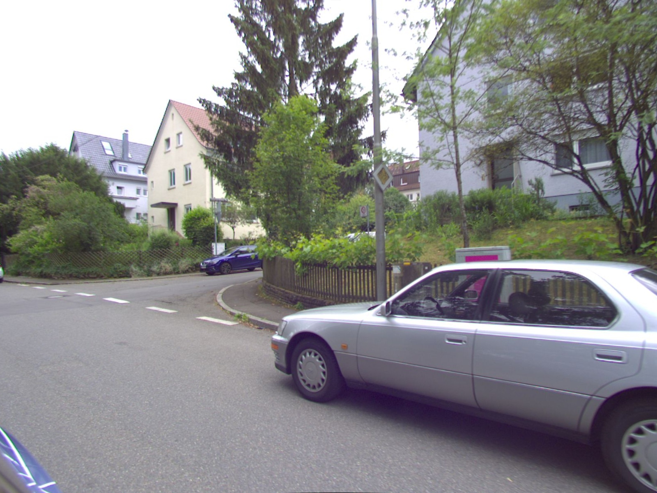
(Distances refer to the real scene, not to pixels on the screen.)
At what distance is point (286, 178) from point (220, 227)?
14.6m

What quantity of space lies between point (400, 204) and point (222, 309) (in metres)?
43.3

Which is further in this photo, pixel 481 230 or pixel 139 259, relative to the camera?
pixel 139 259

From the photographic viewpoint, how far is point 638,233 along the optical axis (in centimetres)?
827

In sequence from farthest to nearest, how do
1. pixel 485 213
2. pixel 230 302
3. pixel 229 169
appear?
pixel 229 169
pixel 485 213
pixel 230 302

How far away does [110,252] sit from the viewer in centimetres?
2276

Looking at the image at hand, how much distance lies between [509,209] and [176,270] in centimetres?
1760

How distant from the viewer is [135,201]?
46426 mm

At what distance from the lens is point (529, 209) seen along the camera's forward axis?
1273cm

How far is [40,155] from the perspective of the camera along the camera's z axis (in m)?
30.9

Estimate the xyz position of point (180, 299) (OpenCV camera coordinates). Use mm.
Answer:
(-4512, 1568, 12627)

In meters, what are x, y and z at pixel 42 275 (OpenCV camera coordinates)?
(-15.95, 1.55, 23.28)

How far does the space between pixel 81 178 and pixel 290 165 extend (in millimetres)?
27947

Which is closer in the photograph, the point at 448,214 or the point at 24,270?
the point at 448,214

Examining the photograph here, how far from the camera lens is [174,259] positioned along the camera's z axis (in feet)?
75.9

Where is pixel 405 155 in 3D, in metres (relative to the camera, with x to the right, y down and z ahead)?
(1.40, -1.61, 7.46)

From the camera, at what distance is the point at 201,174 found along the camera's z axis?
96.4 ft

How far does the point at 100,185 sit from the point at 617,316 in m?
40.9

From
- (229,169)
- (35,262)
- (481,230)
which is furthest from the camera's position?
(35,262)

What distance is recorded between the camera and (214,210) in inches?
1048

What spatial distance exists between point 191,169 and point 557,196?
959 inches

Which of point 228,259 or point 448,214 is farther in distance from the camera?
point 228,259

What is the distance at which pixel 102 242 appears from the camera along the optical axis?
2344 centimetres
